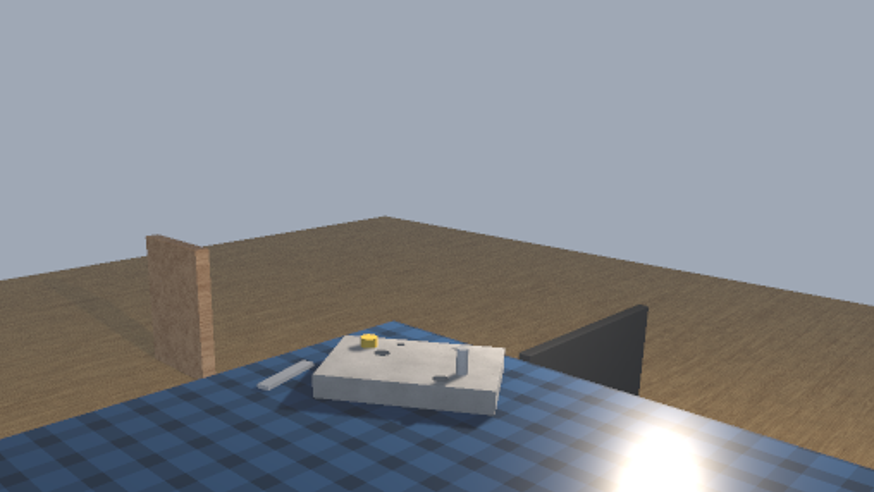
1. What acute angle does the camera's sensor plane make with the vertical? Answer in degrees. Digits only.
12
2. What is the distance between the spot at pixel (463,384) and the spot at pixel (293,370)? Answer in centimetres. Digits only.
23.4
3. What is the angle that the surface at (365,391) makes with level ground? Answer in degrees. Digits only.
90
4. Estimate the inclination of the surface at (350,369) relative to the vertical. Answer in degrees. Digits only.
89
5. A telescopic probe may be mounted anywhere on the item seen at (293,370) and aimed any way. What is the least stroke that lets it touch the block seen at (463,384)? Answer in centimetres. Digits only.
3.0
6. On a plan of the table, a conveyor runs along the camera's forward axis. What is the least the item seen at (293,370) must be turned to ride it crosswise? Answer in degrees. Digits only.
64
